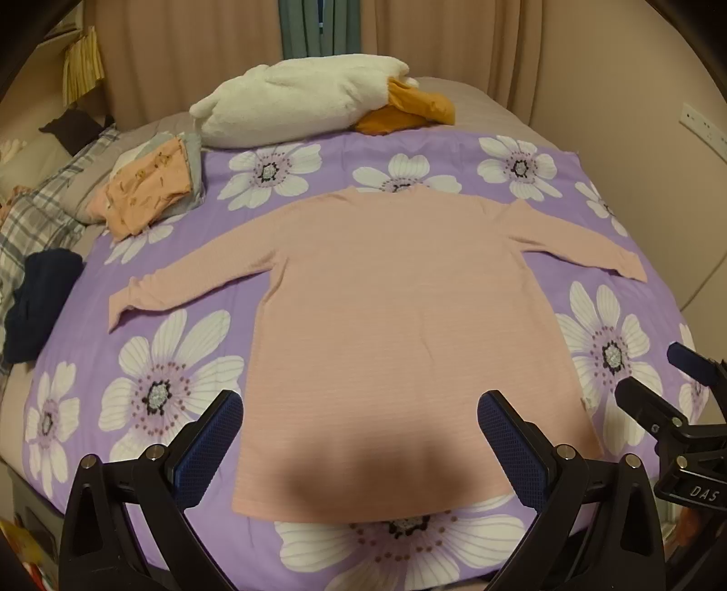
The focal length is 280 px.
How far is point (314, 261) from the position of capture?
37.9 centimetres

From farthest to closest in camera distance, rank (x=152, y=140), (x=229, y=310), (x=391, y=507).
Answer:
(x=152, y=140) > (x=229, y=310) > (x=391, y=507)

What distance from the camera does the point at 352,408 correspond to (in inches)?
10.13

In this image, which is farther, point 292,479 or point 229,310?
point 229,310

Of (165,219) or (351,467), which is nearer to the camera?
(351,467)

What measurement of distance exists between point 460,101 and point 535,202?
62.1 centimetres

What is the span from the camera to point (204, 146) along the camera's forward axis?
1.881ft

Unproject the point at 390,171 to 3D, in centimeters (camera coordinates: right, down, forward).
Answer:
(5.9, -29.7, 53.8)

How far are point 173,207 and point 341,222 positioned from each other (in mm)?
411

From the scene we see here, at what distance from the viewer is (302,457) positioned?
0.228m

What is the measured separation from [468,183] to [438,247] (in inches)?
9.46

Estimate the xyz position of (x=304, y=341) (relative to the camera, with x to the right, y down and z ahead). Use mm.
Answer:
(-64, 33, 303)

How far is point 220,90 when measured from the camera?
42.3 centimetres

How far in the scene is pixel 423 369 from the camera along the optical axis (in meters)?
0.279

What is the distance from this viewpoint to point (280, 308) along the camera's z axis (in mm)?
332

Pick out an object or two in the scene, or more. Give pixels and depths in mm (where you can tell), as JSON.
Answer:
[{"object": "purple flowered sheet", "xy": [281, 190], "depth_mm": 516}, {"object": "dark blue garment", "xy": [36, 305]}]

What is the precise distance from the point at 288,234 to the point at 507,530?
0.480 metres

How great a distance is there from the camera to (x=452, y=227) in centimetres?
41.8
